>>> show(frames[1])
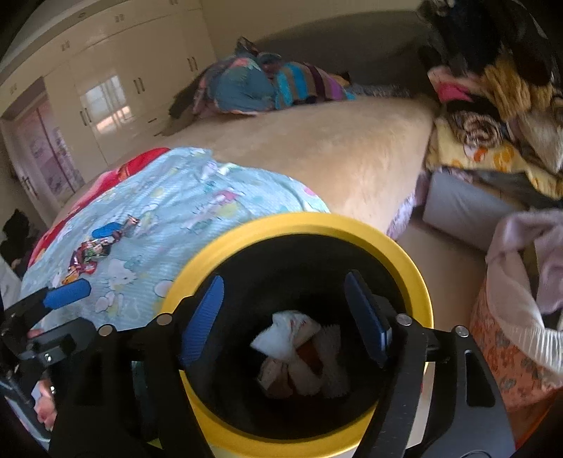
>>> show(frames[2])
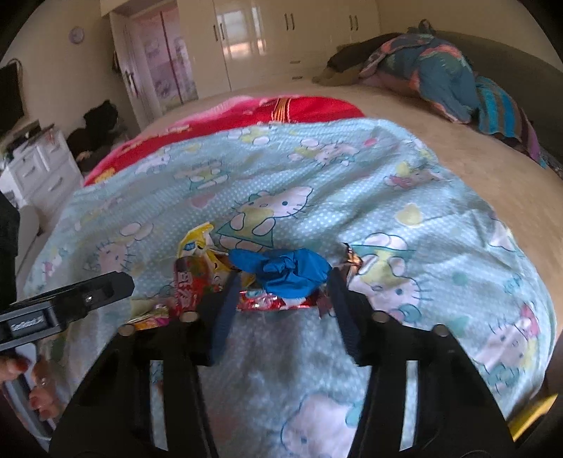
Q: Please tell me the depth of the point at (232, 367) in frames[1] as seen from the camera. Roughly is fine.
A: 1 ft
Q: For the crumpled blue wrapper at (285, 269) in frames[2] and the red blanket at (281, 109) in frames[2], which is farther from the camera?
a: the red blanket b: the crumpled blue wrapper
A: a
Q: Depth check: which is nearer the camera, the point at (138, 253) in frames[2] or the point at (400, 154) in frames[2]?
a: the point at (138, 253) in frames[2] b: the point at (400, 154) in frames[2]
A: a
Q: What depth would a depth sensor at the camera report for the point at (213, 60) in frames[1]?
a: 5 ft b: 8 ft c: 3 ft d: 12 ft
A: b
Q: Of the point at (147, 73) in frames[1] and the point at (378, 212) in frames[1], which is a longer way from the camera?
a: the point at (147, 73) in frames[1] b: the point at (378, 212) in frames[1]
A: a
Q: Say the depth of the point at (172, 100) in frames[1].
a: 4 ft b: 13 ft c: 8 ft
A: c
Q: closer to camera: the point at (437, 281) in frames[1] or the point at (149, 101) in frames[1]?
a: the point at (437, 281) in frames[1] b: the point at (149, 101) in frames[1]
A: a
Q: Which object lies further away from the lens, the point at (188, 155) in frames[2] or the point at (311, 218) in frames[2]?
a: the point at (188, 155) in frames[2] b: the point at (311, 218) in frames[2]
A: a
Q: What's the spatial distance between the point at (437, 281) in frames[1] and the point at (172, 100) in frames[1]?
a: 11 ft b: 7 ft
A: a
